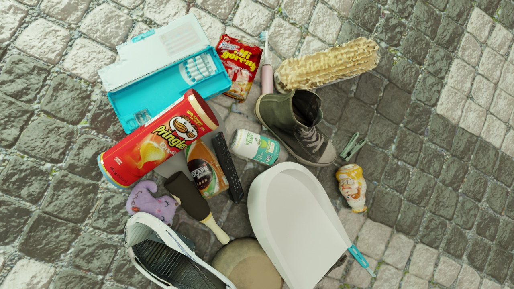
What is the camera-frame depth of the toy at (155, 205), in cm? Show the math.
Edge pixels: (129, 193), (176, 210)
Real size across the line of sight ≈ 9.7 cm
Size in pixels = √((176 - 129)² + (210 - 193)²) = 50 px
Focal length ≈ 370 px
Distance = focal length × real size / size in pixels = 370 × 9.7 / 50 = 71.8 cm
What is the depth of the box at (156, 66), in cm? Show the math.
Edge pixels: (107, 96), (214, 49)
Real size across the line of sight ≈ 23.1 cm
Size in pixels = √((214 - 107)² + (96 - 49)²) = 117 px
Distance = focal length × real size / size in pixels = 370 × 23.1 / 117 = 73.1 cm
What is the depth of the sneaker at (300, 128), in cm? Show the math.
Edge pixels: (258, 98), (333, 162)
Real size across the line of sight ≈ 20.9 cm
Size in pixels = √((333 - 258)² + (162 - 98)²) = 99 px
Distance = focal length × real size / size in pixels = 370 × 20.9 / 99 = 78.1 cm
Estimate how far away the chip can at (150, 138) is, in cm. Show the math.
Edge pixels: (106, 179), (208, 105)
Real size across the line of sight ≈ 23.2 cm
Size in pixels = √((208 - 106)² + (179 - 105)²) = 126 px
Distance = focal length × real size / size in pixels = 370 × 23.2 / 126 = 68.1 cm
